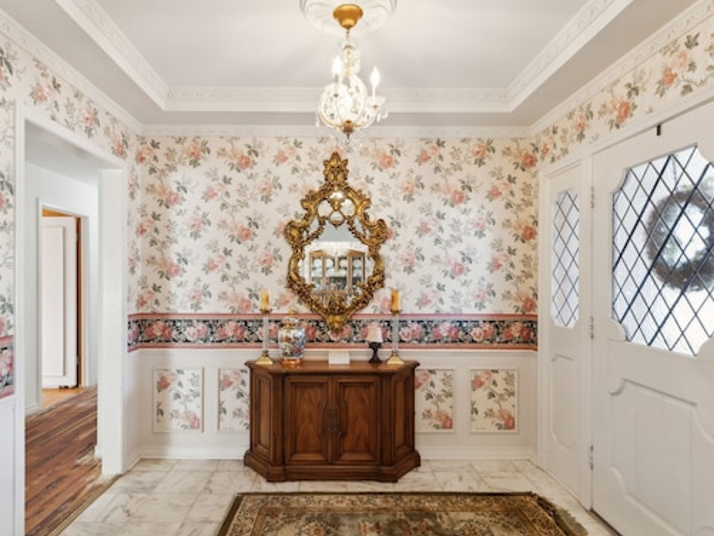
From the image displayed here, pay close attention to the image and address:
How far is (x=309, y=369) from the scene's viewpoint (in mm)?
2910

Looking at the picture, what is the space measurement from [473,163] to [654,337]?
5.84 feet

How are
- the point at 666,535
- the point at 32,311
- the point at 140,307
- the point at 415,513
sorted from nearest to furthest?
the point at 666,535, the point at 415,513, the point at 140,307, the point at 32,311

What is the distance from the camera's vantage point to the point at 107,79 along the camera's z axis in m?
2.50

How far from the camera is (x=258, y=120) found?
321 centimetres

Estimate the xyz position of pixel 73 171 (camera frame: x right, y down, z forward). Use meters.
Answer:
(-3.09, -1.04, 4.50)

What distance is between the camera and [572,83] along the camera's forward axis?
2745 millimetres

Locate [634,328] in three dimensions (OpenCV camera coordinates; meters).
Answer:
(1.46, 0.32, 2.37)

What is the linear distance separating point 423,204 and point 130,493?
289 centimetres

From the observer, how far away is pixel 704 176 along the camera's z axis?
1966mm

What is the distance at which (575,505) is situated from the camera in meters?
2.73

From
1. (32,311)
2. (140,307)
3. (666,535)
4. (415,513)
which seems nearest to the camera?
(666,535)

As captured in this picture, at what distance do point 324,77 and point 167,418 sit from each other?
9.11 feet

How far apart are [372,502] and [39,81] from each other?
300cm

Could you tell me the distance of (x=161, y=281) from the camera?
3.28 m

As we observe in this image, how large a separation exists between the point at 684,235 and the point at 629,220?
1.24 ft

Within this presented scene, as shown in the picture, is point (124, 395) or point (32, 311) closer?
point (124, 395)

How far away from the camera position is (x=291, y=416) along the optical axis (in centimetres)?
293

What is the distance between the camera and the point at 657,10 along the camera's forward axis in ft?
6.66

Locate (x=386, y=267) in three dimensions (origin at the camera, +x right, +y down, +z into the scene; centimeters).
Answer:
(22, 0, 339)

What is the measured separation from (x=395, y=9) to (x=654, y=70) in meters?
1.30

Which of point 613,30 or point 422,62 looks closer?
point 613,30
